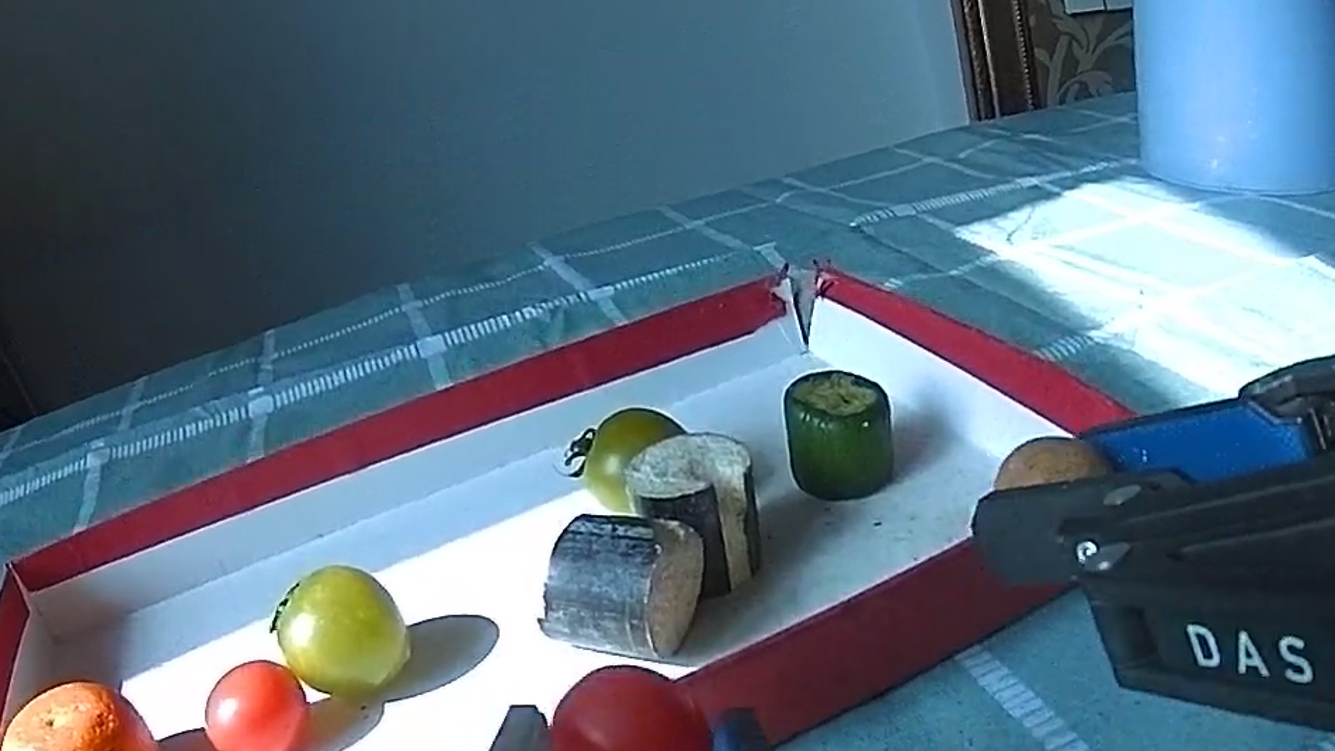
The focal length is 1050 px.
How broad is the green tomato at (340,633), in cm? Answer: 3.6 centimetres
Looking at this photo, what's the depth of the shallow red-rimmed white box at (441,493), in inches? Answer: 14.4 inches
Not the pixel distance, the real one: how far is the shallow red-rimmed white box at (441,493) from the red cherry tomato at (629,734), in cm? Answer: 22.5 centimetres
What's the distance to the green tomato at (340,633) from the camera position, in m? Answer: 0.258 metres
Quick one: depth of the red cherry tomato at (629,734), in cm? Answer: 15.3 centimetres
